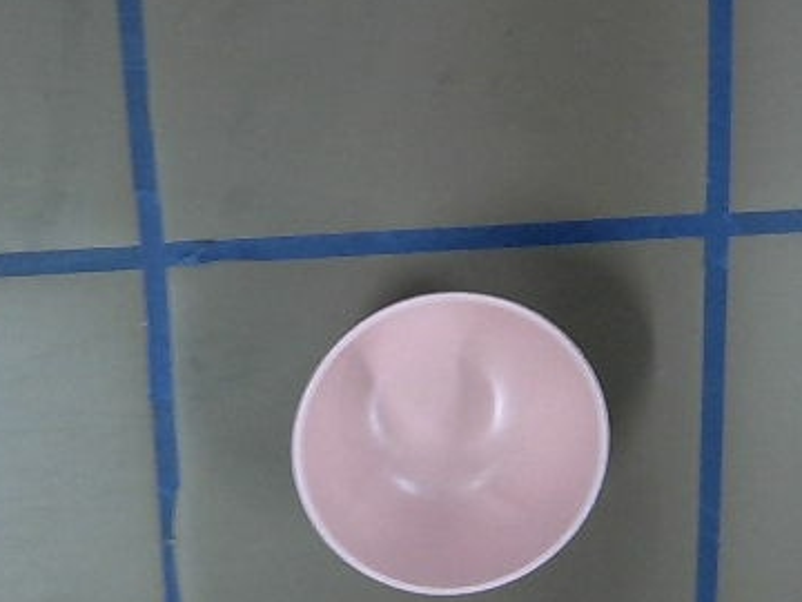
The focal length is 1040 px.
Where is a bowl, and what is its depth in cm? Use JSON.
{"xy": [453, 418], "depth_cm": 44.0}
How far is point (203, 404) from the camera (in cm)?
43.8
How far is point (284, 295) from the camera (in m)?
0.431
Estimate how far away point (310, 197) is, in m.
0.423
